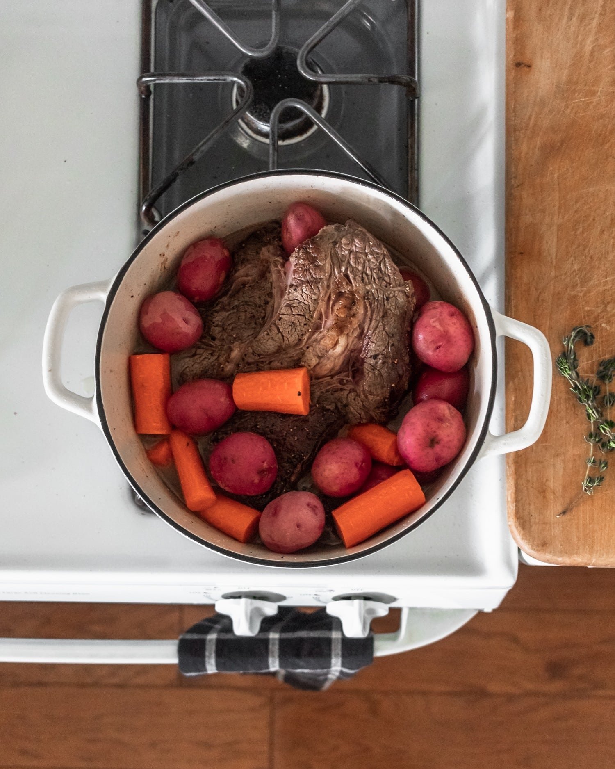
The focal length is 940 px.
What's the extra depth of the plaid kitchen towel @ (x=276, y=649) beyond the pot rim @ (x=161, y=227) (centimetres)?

13 cm.

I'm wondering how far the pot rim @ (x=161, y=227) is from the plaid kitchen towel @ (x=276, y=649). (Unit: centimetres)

35 cm.

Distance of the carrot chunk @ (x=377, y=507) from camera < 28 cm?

Nope.

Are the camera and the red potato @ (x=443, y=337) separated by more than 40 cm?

Yep.

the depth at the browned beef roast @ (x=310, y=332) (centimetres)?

68 cm.

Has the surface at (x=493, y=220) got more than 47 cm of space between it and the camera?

Yep.

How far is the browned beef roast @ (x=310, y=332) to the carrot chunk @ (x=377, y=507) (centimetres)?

14 cm.

